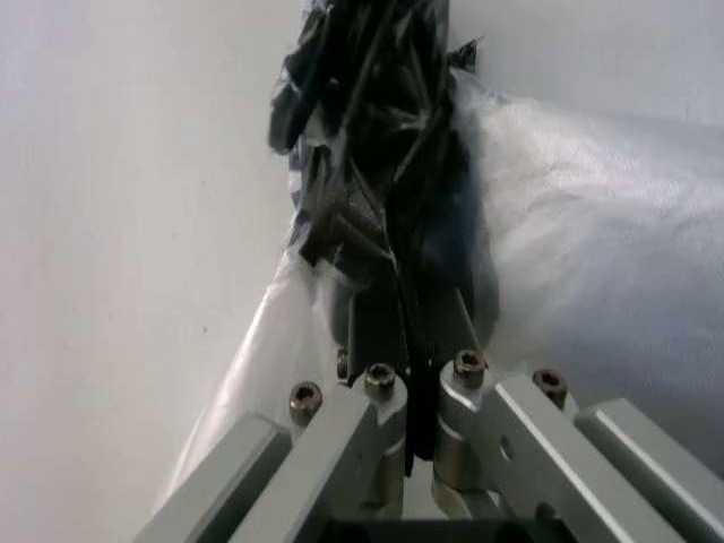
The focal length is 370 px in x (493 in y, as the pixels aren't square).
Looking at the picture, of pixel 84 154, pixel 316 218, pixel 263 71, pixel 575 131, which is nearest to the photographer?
pixel 575 131

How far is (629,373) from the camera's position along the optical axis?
0.094 m

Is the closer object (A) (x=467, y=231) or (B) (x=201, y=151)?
(A) (x=467, y=231)

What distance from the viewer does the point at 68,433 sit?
0.282 m

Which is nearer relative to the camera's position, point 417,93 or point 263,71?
point 417,93

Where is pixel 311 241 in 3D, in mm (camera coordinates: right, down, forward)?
(-18, -9, 142)

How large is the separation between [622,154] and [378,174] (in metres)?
0.071

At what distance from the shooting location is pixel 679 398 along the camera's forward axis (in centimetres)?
8.9

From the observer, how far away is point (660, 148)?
104 mm

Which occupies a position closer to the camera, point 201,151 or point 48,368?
point 201,151

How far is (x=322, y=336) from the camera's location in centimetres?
15.2

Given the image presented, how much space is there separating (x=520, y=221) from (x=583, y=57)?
0.177 feet

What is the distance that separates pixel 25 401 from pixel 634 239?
1.397ft

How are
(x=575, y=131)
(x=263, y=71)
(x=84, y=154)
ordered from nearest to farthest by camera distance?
(x=575, y=131)
(x=263, y=71)
(x=84, y=154)

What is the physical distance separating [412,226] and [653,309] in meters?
0.067

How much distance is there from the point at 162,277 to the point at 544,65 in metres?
0.221

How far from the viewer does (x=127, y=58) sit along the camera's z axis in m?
0.237

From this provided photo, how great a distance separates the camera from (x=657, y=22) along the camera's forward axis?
4.62 inches

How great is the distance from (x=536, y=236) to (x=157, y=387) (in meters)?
0.229

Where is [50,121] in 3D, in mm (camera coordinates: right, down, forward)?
(-238, -88, 279)

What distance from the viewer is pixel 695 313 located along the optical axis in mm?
88

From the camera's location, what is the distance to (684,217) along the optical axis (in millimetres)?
91

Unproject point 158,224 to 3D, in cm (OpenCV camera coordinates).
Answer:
(-12.5, -2.3, 22.8)
